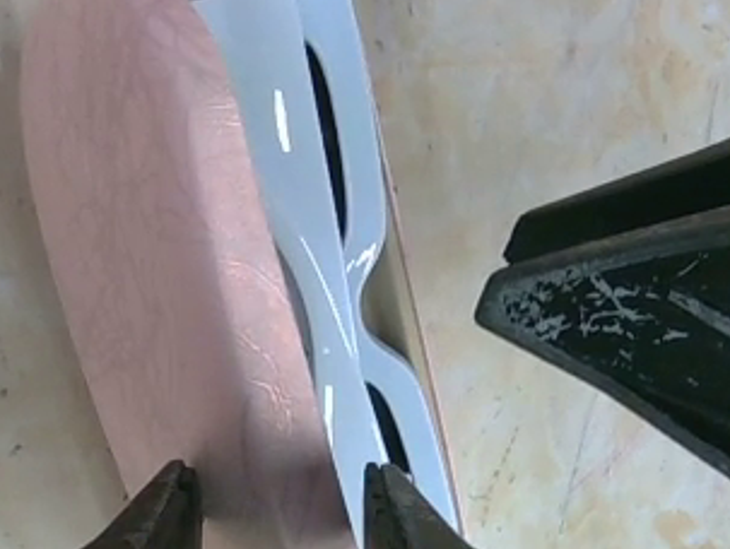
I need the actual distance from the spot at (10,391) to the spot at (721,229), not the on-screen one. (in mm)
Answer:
My estimate is 134 mm.
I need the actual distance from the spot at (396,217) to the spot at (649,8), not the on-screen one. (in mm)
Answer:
My estimate is 132 mm.
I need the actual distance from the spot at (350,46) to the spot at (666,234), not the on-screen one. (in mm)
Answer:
My estimate is 71 mm.
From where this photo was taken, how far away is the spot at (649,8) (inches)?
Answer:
About 13 in from the camera.
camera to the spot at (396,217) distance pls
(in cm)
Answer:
About 24 cm.
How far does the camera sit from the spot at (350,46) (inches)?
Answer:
About 8 in from the camera.
